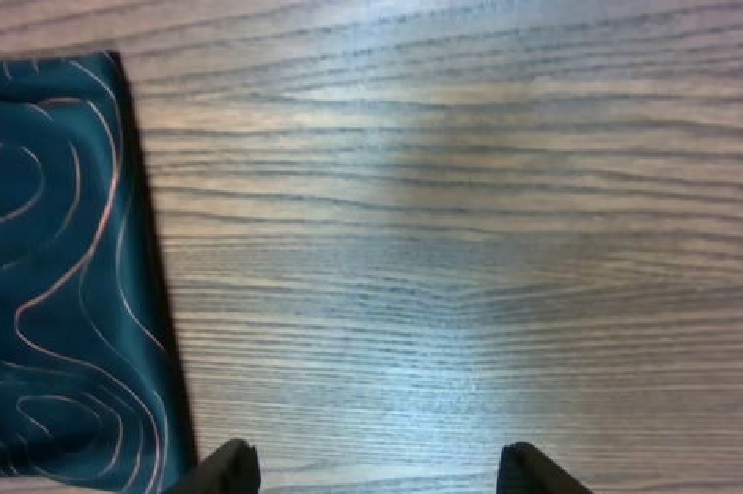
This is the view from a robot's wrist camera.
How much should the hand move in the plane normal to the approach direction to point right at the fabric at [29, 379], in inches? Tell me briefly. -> The gripper should go 6.5 in left and 2.8 in down.
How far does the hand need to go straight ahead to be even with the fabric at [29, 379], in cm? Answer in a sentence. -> Only counting the approach direction, the fabric at [29, 379] is forward of the fingertip plane by 12.5 cm.
